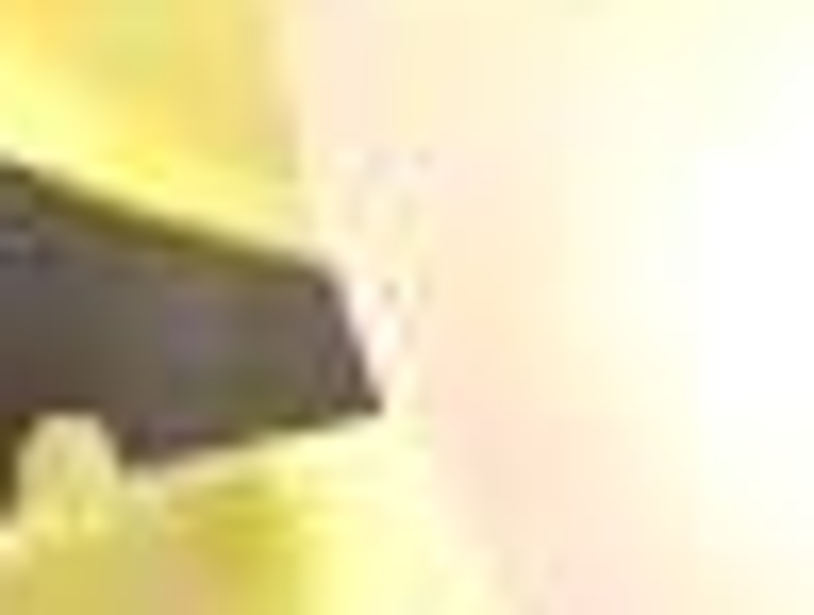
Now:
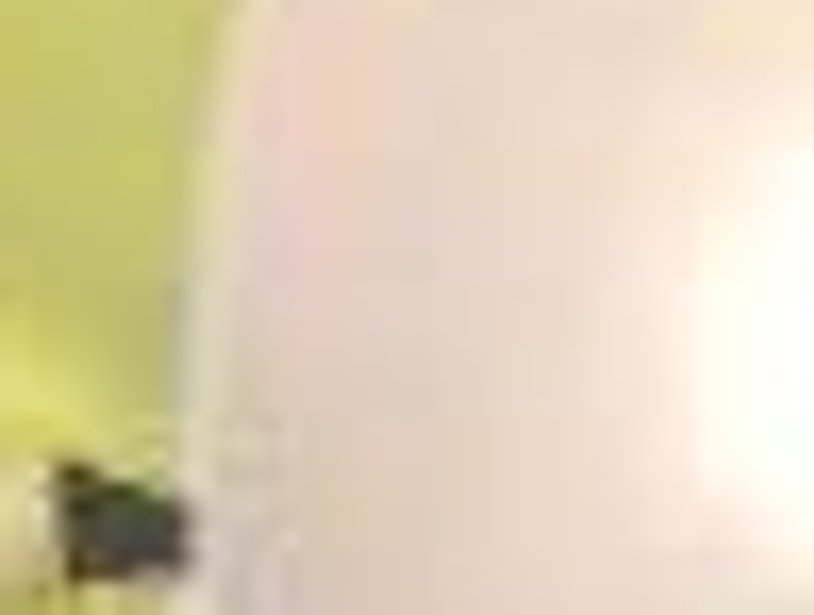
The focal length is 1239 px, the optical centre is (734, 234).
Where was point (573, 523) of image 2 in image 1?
out of view
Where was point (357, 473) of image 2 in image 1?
[408, 8]
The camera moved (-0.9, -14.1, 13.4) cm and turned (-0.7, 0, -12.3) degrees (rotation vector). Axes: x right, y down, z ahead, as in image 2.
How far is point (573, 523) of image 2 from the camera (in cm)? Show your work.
Match in image 1: out of view, so can't triangulate
Depth ≈ 20.9 cm
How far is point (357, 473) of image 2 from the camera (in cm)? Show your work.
Match in image 1: (408, 8)
Lens distortion: too large to triangulate
Depth ≈ 23.6 cm
